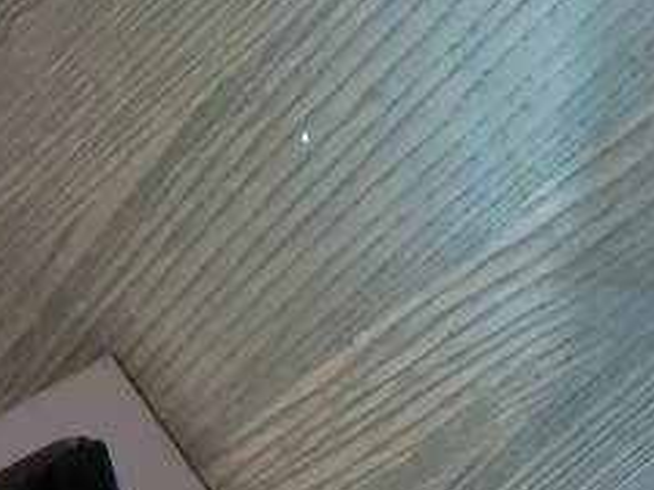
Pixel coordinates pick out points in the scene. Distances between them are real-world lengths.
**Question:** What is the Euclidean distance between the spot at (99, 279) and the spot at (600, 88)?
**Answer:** approximately 9.4 in

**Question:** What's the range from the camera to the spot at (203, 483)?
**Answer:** approximately 17.0 in

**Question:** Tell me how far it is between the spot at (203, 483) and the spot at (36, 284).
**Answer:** approximately 4.6 in

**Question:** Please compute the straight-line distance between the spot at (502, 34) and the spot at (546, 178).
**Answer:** approximately 2.4 in

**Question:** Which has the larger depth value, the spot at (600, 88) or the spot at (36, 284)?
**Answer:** the spot at (36, 284)

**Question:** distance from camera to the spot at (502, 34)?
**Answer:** approximately 13.5 in

